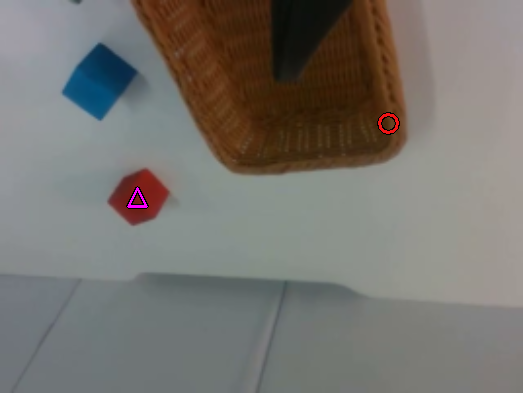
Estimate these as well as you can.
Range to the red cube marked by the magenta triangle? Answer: 64.1cm
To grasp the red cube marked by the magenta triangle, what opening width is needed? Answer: 6.7cm
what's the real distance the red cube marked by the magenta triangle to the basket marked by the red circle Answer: 34.3cm
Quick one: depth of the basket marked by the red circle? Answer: 43.7cm
